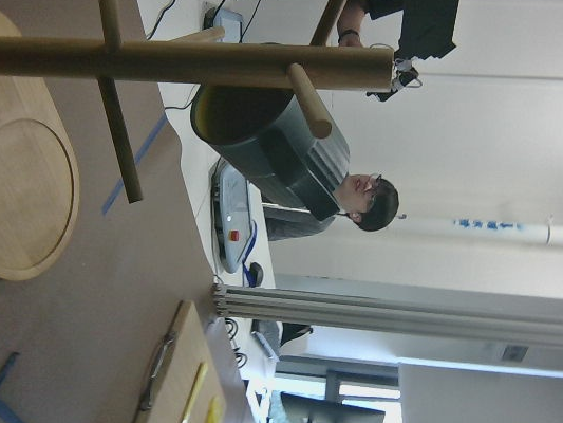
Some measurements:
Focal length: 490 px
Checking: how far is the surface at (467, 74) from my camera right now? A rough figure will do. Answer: 2500mm
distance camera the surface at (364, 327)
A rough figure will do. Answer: 872mm
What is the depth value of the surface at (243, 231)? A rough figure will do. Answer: 1383mm
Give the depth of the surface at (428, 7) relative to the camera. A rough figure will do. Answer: 1083mm
